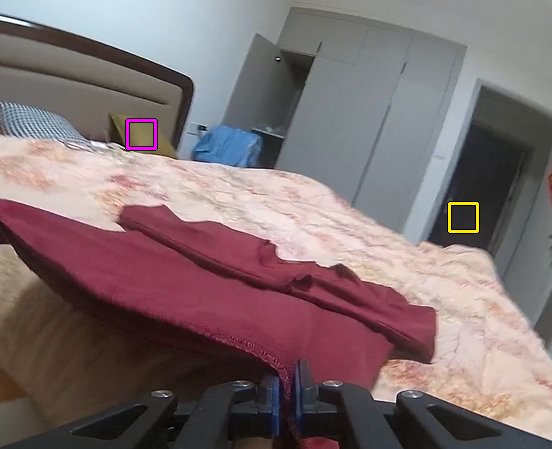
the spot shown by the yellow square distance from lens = 4.14 m.
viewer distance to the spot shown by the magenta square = 2.03 m.
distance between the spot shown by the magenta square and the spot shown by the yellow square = 3.77 m.
